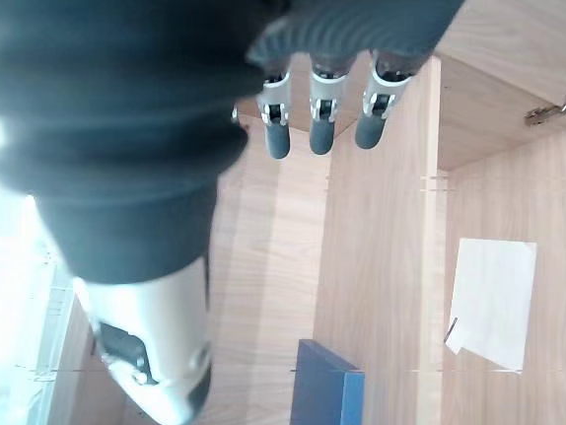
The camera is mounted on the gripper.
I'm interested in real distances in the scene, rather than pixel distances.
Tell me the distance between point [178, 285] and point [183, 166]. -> Somewhere around 3.0cm.
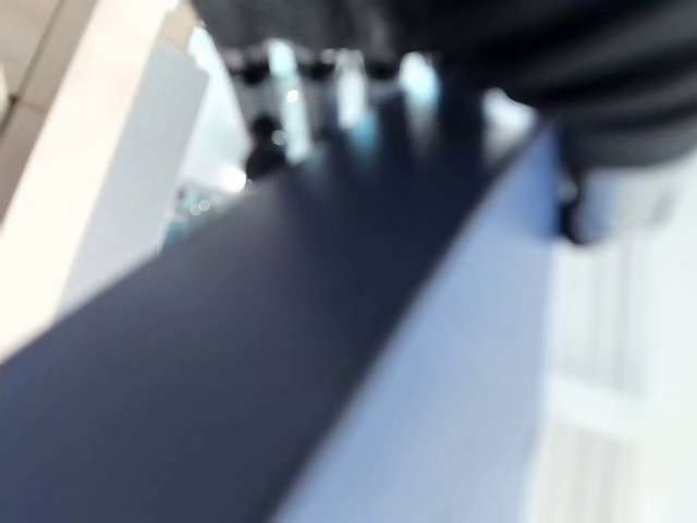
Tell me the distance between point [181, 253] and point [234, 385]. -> Somewhere around 2.5cm.
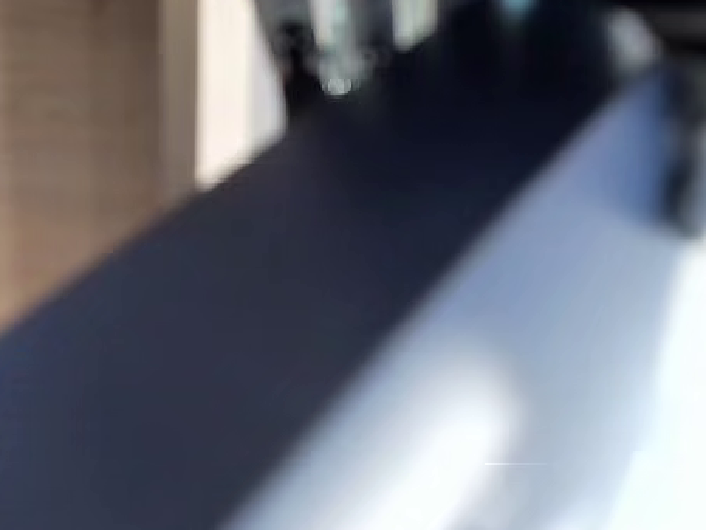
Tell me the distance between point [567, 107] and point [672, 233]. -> Somewhere around 4.2cm.
